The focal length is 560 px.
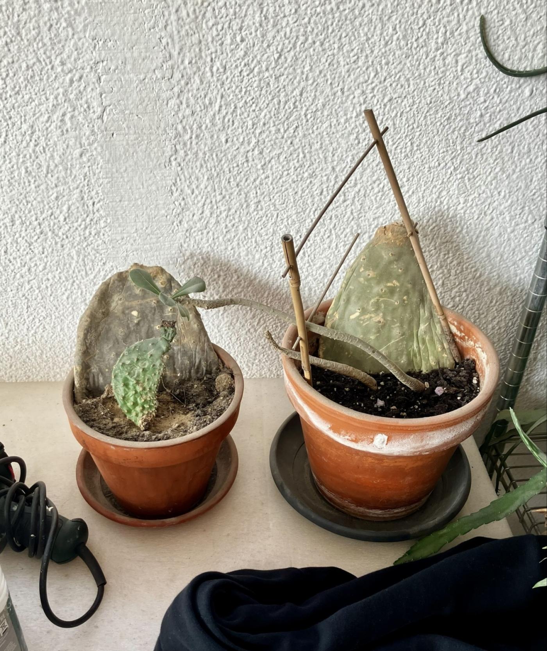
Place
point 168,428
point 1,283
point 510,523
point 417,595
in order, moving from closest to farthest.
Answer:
point 417,595
point 168,428
point 1,283
point 510,523

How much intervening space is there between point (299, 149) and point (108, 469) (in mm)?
487

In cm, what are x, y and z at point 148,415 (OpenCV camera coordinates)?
(-16, 11, 71)

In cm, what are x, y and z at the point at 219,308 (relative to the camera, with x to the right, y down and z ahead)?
(-8, -3, 88)

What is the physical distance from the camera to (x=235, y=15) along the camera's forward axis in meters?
0.67

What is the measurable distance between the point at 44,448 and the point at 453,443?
589 millimetres

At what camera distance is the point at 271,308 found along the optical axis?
2.18 feet

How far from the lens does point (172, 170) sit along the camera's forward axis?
30.4 inches

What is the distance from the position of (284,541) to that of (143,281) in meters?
0.38

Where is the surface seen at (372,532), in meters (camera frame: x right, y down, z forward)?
(0.13, 0.27, 0.72)

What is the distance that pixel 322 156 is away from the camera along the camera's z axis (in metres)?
0.77

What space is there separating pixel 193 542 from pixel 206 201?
46 centimetres

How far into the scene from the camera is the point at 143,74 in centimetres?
70

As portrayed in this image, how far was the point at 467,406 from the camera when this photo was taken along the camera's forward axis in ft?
2.13

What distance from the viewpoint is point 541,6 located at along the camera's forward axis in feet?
2.27

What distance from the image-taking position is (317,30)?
0.69m

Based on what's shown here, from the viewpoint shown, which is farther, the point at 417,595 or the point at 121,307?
the point at 121,307

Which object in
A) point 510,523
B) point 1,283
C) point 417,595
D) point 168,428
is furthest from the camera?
point 510,523

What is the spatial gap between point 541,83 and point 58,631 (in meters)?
0.89

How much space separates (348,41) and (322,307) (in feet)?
1.14

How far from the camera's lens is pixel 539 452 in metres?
0.56

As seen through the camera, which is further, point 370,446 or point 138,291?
point 138,291

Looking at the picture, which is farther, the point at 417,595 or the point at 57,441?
the point at 57,441
